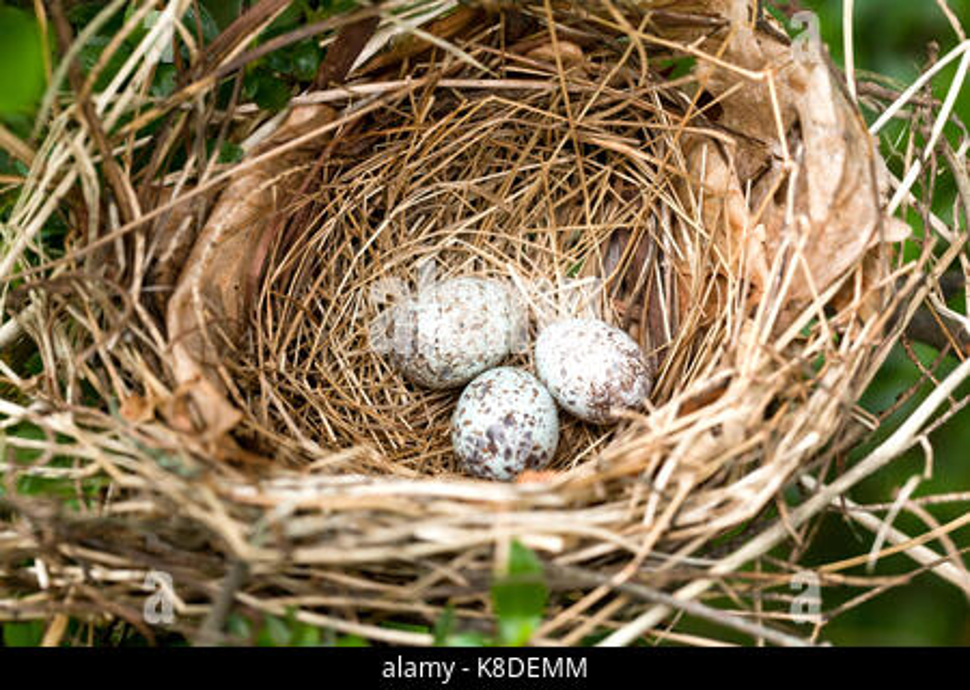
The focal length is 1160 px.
measured distance the egg in nest at pixel 455,330 to the surface at 576,436 ... 31 millimetres.
dist the surface at 690,121 to the nest cup at pixel 473,221 ... 46 millimetres.
distance camera to the egg in nest at pixel 455,330 ... 211 millimetres.
the nest cup at pixel 473,221 depth ... 223 millimetres.
camera range to the surface at 746,264 ... 190 millimetres.
distance camera to the surface at 690,121 ... 205 millimetres.
